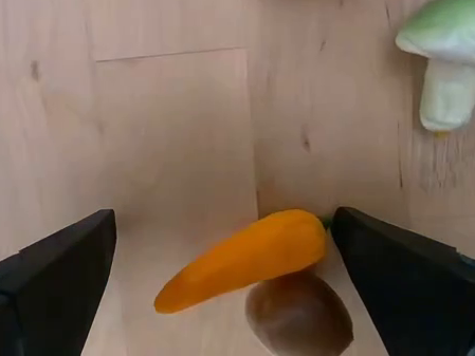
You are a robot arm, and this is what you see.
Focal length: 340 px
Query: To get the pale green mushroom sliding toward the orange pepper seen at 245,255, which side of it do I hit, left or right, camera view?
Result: right
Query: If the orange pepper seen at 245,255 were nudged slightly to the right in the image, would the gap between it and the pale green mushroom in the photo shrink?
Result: yes
